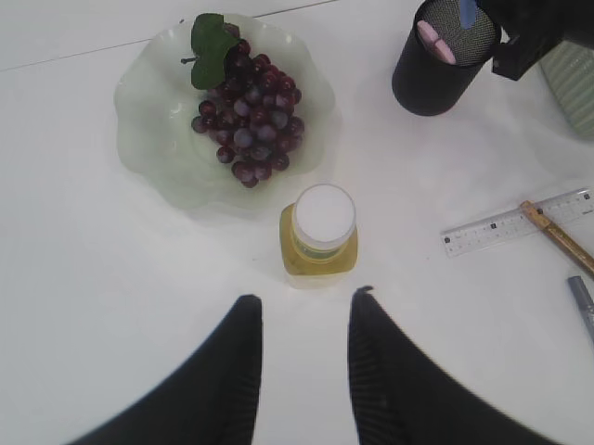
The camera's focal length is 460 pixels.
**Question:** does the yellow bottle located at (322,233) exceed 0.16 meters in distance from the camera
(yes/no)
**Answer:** yes

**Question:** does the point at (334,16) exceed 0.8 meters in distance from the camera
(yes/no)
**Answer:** no

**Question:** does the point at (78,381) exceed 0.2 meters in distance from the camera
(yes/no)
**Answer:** yes

